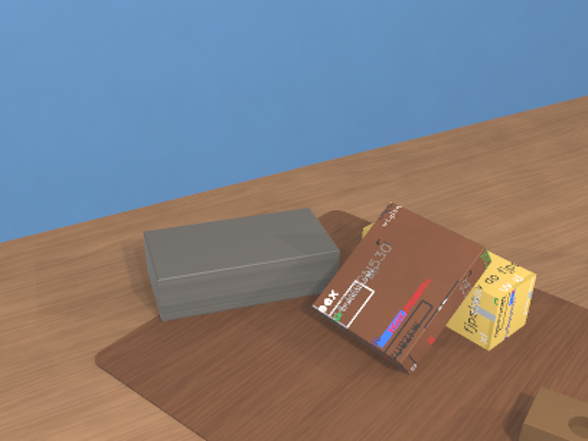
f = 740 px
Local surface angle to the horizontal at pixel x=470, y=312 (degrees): 90°
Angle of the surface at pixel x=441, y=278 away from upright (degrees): 54°
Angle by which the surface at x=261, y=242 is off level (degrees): 0°
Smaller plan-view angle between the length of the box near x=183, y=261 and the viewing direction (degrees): 71°
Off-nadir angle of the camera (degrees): 60°
